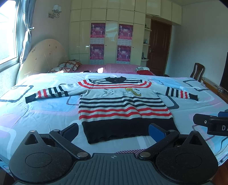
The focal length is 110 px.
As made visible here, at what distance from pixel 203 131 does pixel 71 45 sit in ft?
10.396

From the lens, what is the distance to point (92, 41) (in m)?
2.545

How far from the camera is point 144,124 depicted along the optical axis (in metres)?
0.380

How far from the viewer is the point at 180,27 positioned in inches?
93.38

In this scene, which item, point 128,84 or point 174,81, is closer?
point 128,84

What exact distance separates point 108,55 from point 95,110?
8.794 ft

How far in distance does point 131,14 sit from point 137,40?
76.6cm

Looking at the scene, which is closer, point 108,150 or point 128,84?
point 108,150

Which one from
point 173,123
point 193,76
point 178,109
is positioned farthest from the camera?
point 193,76

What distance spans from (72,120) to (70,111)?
0.063m

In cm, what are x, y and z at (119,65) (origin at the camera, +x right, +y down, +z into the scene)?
(10.4, -73.3, 228.1)

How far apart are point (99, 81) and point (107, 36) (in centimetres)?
237.6

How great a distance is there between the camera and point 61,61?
2.069 m

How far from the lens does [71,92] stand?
21.37 inches

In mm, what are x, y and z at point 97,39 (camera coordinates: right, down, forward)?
(-449, -1590, 2541)

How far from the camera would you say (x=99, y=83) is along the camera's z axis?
2.276 feet

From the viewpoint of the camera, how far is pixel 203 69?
6.064 feet

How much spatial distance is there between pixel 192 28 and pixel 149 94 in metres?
3.097

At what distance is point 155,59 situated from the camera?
3.347 m

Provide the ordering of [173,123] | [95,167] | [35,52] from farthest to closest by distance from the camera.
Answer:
1. [35,52]
2. [173,123]
3. [95,167]

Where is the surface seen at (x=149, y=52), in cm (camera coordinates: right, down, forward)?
(117.8, -154.3, 322.0)

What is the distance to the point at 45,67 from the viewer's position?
1.439 metres
